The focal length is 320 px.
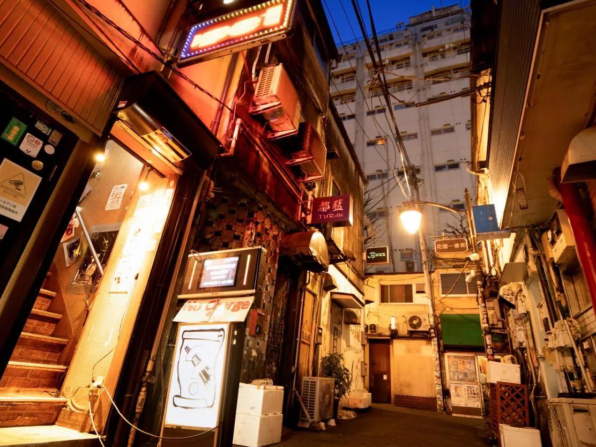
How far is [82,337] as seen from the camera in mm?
5568

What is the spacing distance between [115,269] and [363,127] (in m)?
29.5

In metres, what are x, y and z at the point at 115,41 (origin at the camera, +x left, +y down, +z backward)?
(2.60, -2.61, -4.68)

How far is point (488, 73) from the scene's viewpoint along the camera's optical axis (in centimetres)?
871

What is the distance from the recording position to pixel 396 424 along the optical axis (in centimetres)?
1029

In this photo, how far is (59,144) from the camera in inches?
162

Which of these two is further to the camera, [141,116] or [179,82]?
[179,82]

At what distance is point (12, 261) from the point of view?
3562mm

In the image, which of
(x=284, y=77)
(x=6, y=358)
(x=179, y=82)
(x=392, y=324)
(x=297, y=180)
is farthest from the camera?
(x=392, y=324)

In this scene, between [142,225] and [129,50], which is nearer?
[129,50]

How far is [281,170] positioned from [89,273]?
17.1 feet

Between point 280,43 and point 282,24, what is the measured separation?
194 inches

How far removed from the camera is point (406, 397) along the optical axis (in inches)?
750

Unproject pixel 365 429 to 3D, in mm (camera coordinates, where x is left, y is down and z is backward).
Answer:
(-1956, 5920, -9051)

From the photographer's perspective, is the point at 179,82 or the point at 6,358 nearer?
the point at 6,358

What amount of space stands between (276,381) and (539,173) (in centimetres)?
804

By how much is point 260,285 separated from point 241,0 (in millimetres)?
5748

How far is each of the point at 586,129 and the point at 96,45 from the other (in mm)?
6992

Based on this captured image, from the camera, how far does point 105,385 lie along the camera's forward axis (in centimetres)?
479

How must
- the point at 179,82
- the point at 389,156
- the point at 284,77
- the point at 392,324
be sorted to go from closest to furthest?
the point at 179,82, the point at 284,77, the point at 392,324, the point at 389,156

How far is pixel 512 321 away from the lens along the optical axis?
12842mm

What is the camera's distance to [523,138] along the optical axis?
15.9ft

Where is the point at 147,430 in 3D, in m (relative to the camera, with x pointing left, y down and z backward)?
(2.50, 3.45, -5.39)
